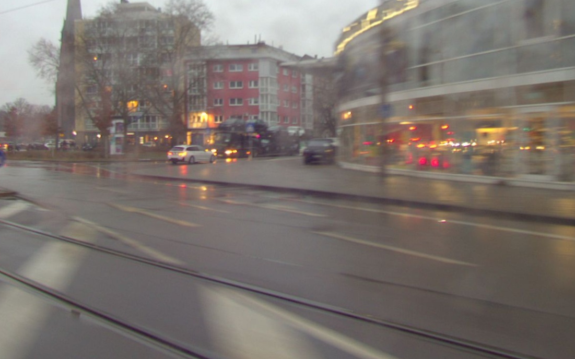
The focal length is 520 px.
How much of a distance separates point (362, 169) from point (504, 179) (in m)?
8.88

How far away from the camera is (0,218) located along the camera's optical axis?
9940mm

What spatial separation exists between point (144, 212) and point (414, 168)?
46.5 ft

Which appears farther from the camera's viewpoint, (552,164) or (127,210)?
(552,164)

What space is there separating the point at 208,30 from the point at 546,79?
167ft

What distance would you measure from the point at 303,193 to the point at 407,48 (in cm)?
768

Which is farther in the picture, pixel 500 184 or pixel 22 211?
pixel 500 184

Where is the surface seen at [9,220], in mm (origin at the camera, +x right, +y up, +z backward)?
(-5307, -772, -9636)

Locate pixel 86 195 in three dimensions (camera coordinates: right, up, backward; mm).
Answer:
(-6044, -487, -15304)

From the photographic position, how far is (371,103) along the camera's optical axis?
2382cm

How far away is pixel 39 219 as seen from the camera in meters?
9.87

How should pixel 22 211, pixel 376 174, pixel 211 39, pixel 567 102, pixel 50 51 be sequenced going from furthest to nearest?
pixel 50 51 > pixel 211 39 > pixel 376 174 > pixel 567 102 > pixel 22 211

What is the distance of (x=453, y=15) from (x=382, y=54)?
3.02m

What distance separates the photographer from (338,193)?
15736mm

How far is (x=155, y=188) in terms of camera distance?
18653mm

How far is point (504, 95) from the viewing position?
1816 centimetres

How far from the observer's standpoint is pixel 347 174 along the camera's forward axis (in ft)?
78.4

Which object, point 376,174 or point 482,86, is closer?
point 482,86

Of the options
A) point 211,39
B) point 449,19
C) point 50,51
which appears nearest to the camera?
point 449,19

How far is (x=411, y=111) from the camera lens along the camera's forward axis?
20.4m

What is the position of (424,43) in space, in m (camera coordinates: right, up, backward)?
(6.35, 6.20, -24.46)

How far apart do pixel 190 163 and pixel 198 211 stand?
94.0 feet

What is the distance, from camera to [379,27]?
2269 centimetres
